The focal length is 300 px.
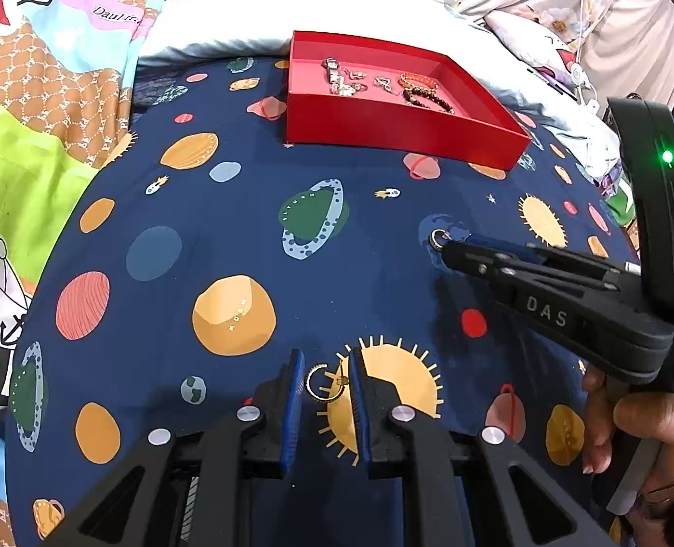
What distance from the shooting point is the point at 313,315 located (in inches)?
6.32

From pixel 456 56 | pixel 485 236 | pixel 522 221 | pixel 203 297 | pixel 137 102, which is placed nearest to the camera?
pixel 203 297

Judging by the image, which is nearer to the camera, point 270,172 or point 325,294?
point 325,294

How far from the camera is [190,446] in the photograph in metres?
0.063

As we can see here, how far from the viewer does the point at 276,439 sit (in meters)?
0.068

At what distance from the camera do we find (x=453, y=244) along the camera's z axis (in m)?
0.176

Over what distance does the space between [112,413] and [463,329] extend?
21.1 cm

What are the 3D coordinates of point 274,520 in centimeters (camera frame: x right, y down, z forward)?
(-2.8, 11.6, 10.1)

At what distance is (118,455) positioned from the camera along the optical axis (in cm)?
10.0

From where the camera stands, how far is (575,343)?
8.1 centimetres

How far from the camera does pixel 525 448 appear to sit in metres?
0.135

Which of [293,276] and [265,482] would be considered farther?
[293,276]

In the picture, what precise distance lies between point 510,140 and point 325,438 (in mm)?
296

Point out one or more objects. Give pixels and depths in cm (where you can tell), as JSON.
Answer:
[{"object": "gold hoop earring", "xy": [323, 384]}, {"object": "red tray", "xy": [402, 126], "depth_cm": 22.5}, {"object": "navy planet-print sheet", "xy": [238, 218], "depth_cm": 18.6}]

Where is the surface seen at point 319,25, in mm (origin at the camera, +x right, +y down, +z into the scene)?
(-24, -410, 361)

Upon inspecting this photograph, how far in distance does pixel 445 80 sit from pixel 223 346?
46.4cm

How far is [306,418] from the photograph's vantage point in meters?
0.132

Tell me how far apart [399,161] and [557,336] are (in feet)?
0.645
